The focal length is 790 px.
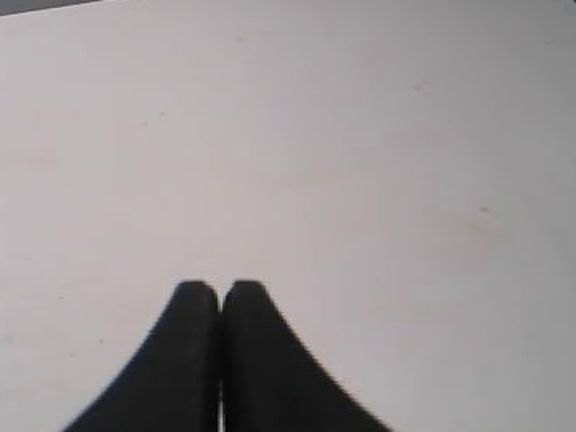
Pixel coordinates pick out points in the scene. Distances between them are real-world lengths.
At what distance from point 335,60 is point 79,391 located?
0.979 feet

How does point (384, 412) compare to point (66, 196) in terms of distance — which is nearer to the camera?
point (384, 412)

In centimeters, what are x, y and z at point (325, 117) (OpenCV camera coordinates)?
(2.3, -6.0, 48.4)

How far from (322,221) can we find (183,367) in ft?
1.05

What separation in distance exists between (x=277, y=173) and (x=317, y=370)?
35.5 cm

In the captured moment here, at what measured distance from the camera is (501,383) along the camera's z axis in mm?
326

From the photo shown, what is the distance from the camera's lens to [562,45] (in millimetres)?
523

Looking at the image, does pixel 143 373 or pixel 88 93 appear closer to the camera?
pixel 143 373

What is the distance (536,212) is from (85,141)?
266 mm

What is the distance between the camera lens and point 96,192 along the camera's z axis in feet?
1.46

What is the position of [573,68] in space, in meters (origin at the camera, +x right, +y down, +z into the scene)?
(0.174, -0.091, 0.501)

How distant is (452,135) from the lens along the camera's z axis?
45.8 centimetres

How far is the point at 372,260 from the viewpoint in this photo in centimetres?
38.4

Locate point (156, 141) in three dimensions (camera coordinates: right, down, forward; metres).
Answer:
(-0.081, -0.046, 0.481)

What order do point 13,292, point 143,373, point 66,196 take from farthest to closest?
point 66,196, point 13,292, point 143,373

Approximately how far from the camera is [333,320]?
0.36 meters

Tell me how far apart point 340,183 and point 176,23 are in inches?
9.81

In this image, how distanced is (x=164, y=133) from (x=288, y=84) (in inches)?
3.61

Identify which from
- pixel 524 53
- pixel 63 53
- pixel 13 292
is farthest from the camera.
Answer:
pixel 63 53

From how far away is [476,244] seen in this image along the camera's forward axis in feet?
1.27

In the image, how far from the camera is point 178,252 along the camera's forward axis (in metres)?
0.40

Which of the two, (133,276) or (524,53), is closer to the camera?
(133,276)

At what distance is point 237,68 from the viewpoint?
0.54m
